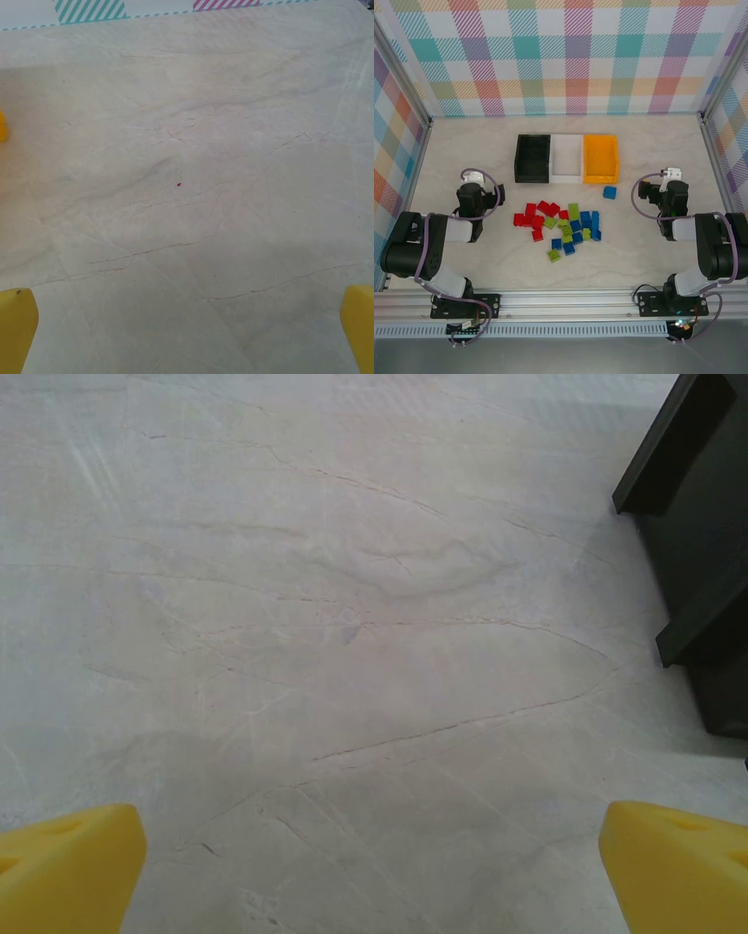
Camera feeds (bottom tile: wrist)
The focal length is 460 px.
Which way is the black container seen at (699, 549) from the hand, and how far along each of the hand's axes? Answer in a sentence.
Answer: In gripper coordinates, the offset from the fingertips to the black container seen at (699, 549) is 125 millimetres to the right, 33 millimetres up and 104 millimetres forward.
